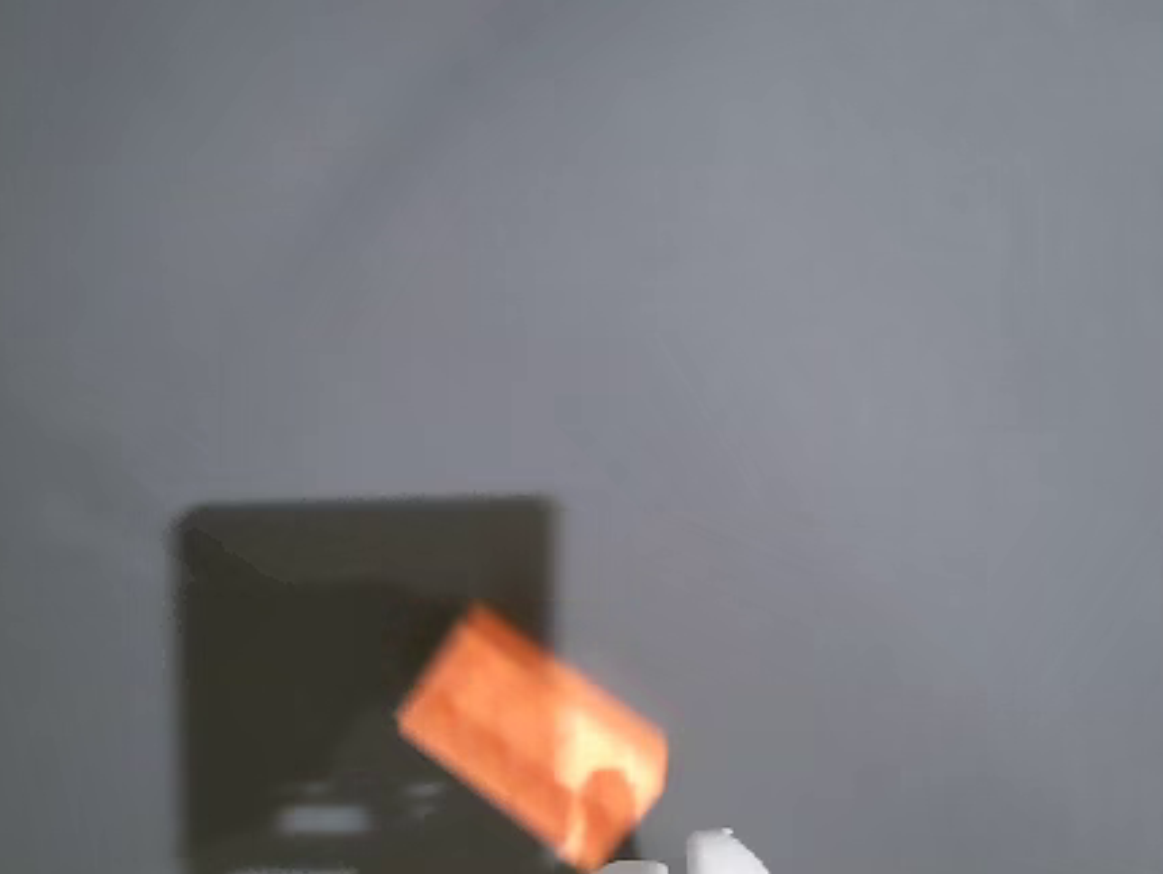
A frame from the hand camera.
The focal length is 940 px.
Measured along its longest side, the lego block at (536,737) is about 3.7cm.
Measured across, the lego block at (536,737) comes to 2.2cm.
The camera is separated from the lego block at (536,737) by 13.1cm.
